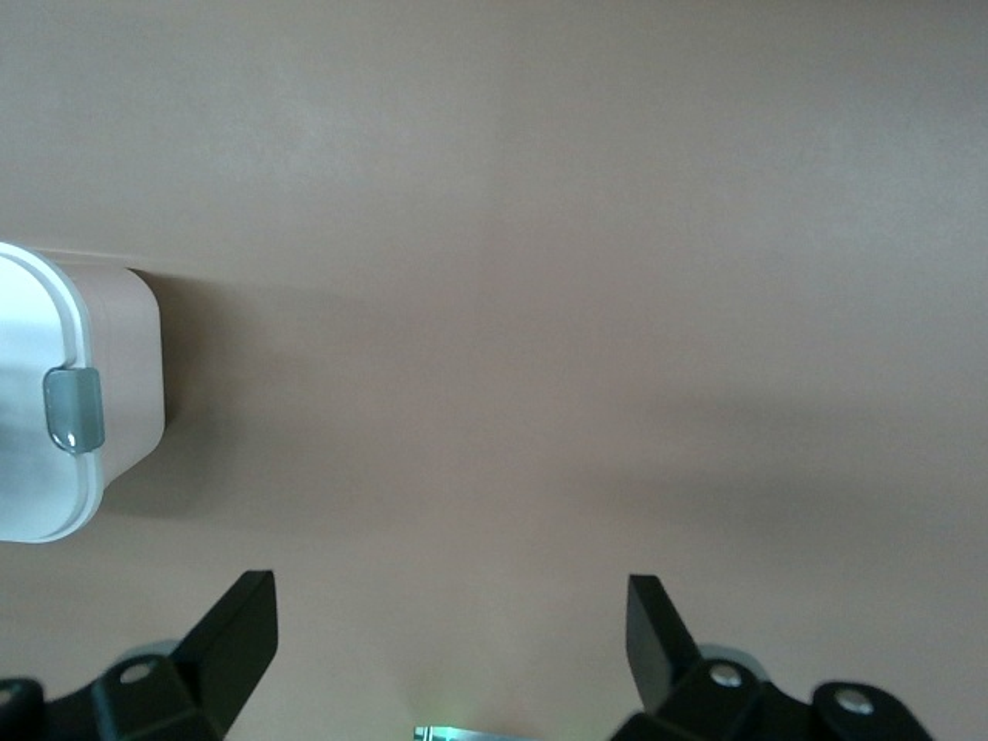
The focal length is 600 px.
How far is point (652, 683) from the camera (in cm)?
13.2
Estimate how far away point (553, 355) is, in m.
0.571
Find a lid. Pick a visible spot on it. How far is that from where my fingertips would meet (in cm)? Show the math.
Where the fingertips would meet: at (458, 590), depth ≈ 16.4 cm
Lid: at (50, 378), depth ≈ 43.6 cm
Ahead = object depth - fingertip depth = 43.6 - 16.4 = 27.2 cm
Right of the fingertips ≈ -31.9 cm
Down from the fingertips ≈ -5.5 cm
Straight-line distance = sqrt(ahead^2 + right^2 + down^2) = sqrt(27.2^2 + (-31.9)^2 + (-5.5)^2) = 42.3 cm
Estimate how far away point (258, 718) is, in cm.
68.4
